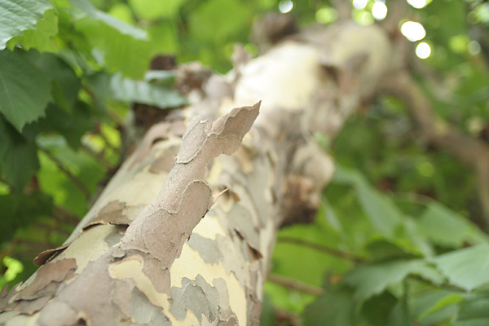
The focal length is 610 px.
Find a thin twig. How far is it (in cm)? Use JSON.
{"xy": [321, 248], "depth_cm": 73.6}
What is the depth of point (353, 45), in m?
0.83
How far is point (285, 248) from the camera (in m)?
0.80
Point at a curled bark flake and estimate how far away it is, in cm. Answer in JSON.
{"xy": [187, 187], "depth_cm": 39.8}
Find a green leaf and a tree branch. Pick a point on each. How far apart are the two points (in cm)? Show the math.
Green leaf: at (387, 276), depth ≈ 59.6 cm
Tree branch: at (295, 284), depth ≈ 72.2 cm
Gap across the image ≈ 8.6 cm
Depth gap = 72.2 − 59.6 = 12.6 cm
Total distance = √(gap across the image² + depth gap²) = √(8.6² + 12.6²) = 15.3 cm
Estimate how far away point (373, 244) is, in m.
0.64
